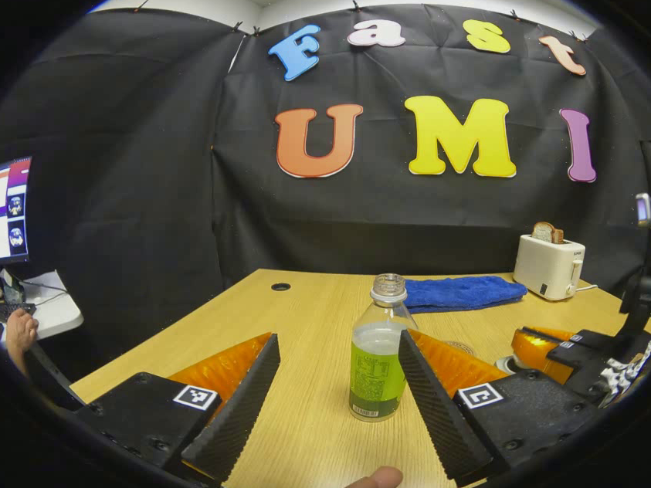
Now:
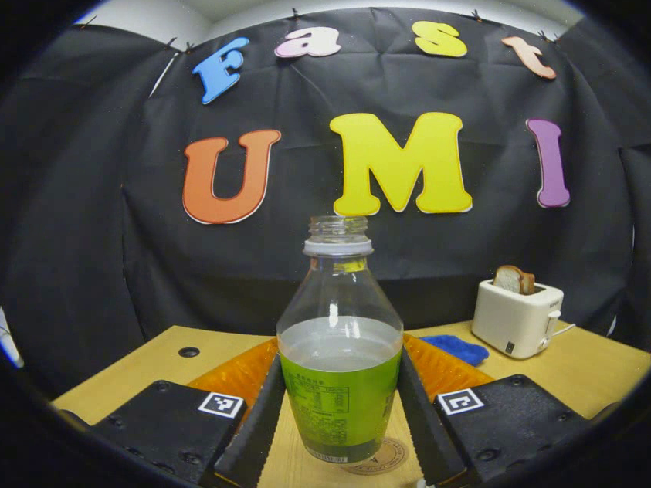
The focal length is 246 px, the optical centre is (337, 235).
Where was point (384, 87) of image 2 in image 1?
[445, 76]
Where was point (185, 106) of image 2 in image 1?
[267, 81]
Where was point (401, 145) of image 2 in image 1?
[461, 122]
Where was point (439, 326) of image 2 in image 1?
[486, 270]
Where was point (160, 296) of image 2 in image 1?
[246, 242]
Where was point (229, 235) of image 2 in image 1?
[320, 187]
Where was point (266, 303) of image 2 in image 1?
[349, 243]
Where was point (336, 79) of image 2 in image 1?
[405, 67]
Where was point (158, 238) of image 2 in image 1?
[251, 190]
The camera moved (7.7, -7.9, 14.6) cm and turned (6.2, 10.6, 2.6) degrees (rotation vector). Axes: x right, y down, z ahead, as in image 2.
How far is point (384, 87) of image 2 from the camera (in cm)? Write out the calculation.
Match in image 1: (445, 76)
Lens distortion: too large to triangulate
Estimated depth ≈ 53.8 cm
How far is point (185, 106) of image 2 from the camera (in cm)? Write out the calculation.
Match in image 1: (267, 81)
Lens distortion: too large to triangulate
Estimated depth ≈ 59.4 cm
